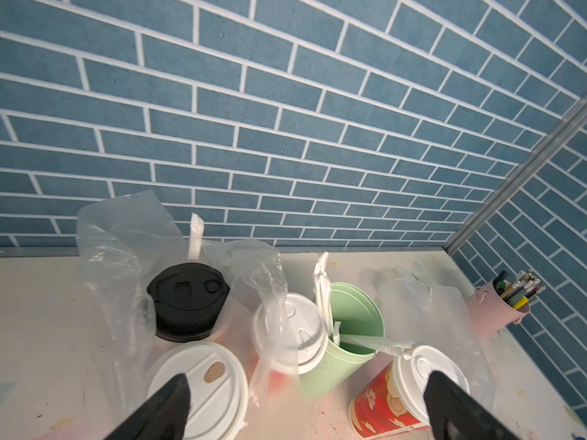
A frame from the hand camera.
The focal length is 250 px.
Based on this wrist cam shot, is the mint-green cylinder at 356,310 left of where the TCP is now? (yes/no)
No
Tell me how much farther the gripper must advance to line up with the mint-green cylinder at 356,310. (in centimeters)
~23 cm
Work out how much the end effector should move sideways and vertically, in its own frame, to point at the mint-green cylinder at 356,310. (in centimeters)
8 cm to the right, then 19 cm down
